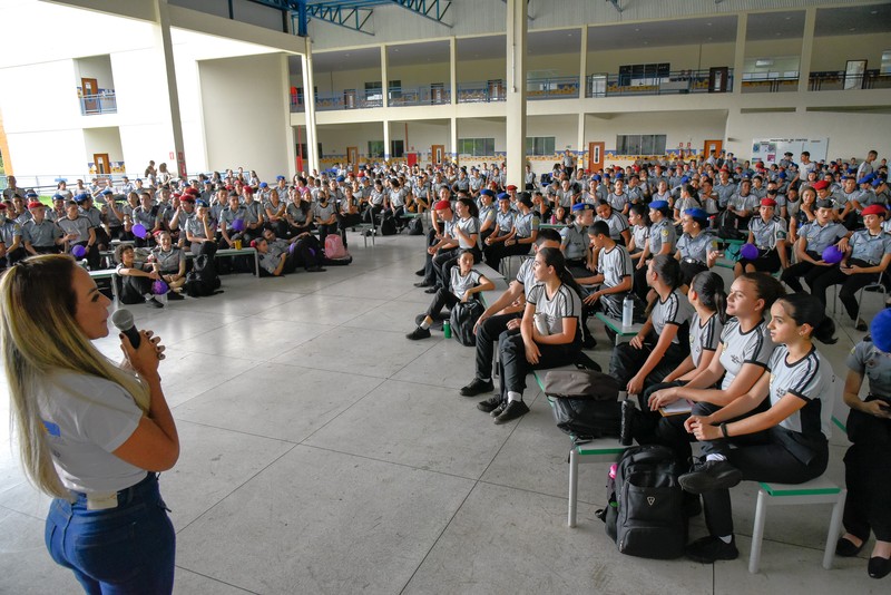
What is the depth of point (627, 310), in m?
4.621
